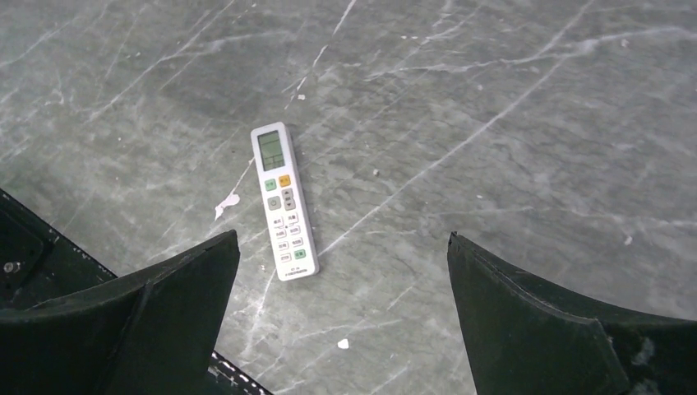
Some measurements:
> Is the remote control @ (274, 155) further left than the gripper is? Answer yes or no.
Yes.
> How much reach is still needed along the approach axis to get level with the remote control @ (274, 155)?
The remote control @ (274, 155) is 0.167 m ahead.
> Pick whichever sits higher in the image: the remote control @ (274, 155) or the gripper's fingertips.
In the image, the remote control @ (274, 155) appears higher than the gripper's fingertips.
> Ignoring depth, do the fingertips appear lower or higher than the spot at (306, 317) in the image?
The fingertips are higher in the image.
